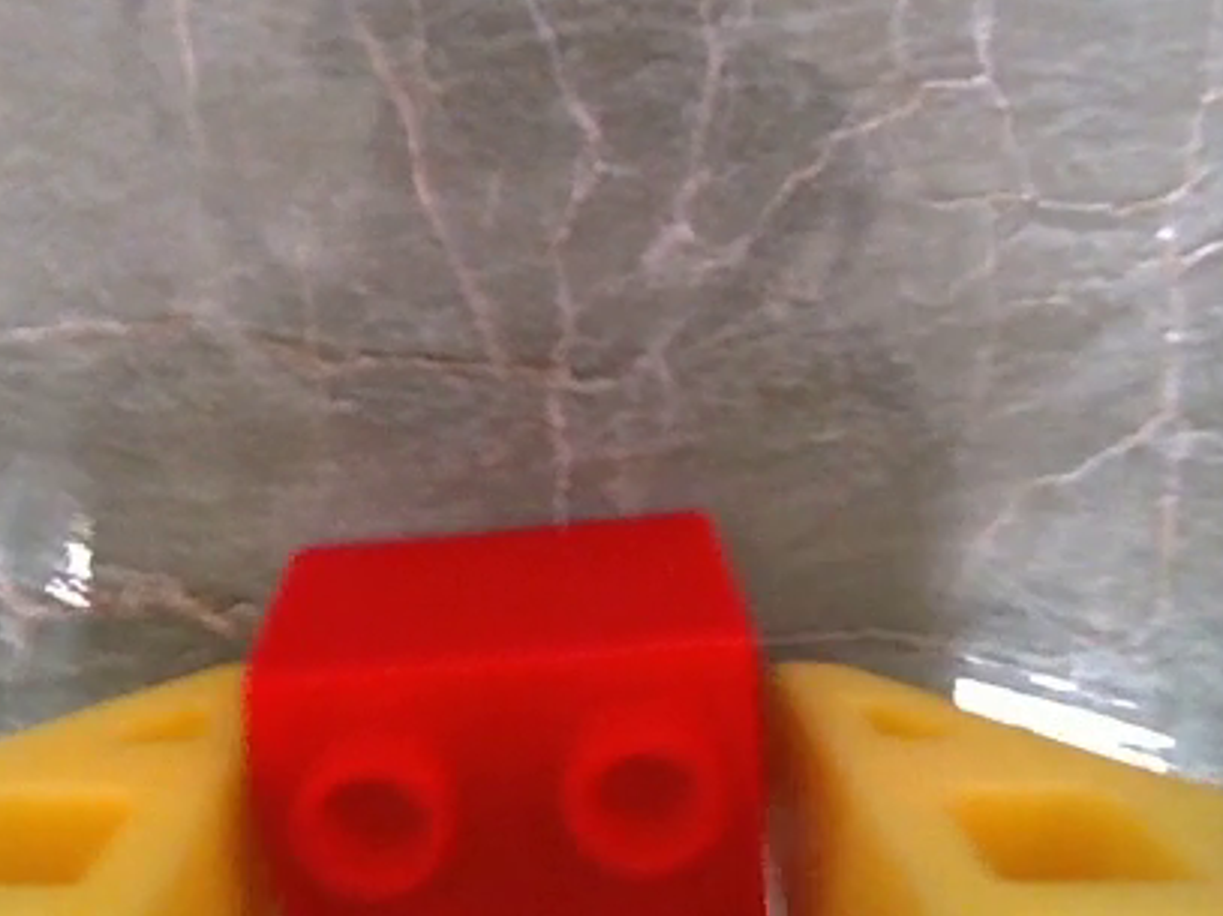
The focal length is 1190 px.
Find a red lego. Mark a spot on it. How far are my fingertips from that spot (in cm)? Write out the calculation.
Where the fingertips would meet: pixel (529, 719), depth ≈ 9.4 cm
Red lego: pixel (506, 728), depth ≈ 7.3 cm
Ahead = object depth − fingertip depth = 7.3 − 9.4 = -2.1 cm
Right of the fingertips ≈ -0.2 cm
Down from the fingertips ≈ -0.7 cm
Straight-line distance = √(ahead² + right² + down²) = √((-2.1)² + (-0.2)² + (-0.7)²) = 2.2 cm
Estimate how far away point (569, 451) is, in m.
0.088
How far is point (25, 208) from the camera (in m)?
0.084
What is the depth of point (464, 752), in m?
0.074
